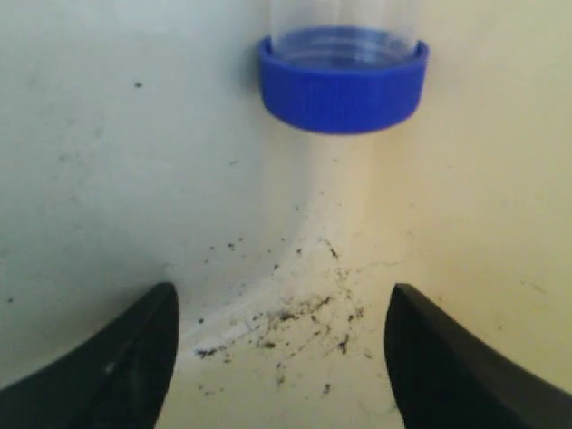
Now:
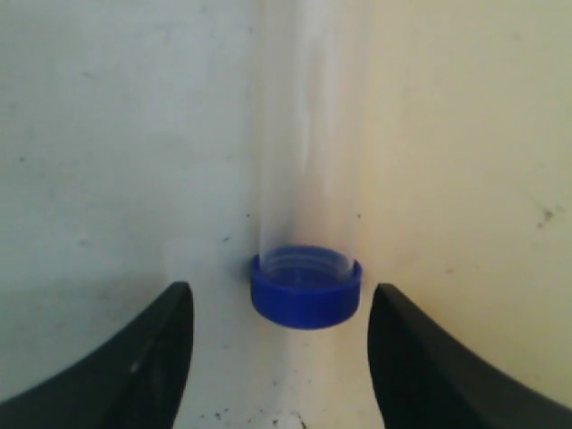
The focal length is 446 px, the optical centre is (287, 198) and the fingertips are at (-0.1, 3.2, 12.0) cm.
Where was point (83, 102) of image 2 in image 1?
out of view
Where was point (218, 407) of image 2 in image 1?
[231, 236]
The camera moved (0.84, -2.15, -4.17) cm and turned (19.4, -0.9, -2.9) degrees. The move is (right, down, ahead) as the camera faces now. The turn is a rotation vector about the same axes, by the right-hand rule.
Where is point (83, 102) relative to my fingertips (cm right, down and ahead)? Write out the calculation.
Match in image 1: out of view, so can't triangulate
Depth by eye: about 10.7 cm
Right of the camera = (x - centre x) * depth / focal length = (83 - 287) * 10.7 / 446 = -4.9 cm
Down from the camera = (y - centre y) * depth / focal length = (102 - 198) * 10.7 / 446 = -2.3 cm
From the fingertips = (right, down, depth) - fingertips = (-4.9, -2.3, 10.7) - (-0.1, 3.2, 12.0) = (-4.8, -5.5, -1.3) cm
Between the fingers? no
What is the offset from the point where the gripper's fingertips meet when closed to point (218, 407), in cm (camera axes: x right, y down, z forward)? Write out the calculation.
Match in image 1: (231, 236)
Lens distortion: small, but the shift is too small to rely on once the turn is undone
Depth by eye: about 15.2 cm
Right of the camera = (x - centre x) * depth / focal length = (218 - 287) * 15.2 / 446 = -2.4 cm
Down from the camera = (y - centre y) * depth / focal length = (407 - 198) * 15.2 / 446 = 7.1 cm
From the fingertips = (right, down, depth) - fingertips = (-2.4, 7.1, 15.2) - (-0.1, 3.2, 12.0) = (-2.3, 3.9, 3.2) cm
Between the fingers? no
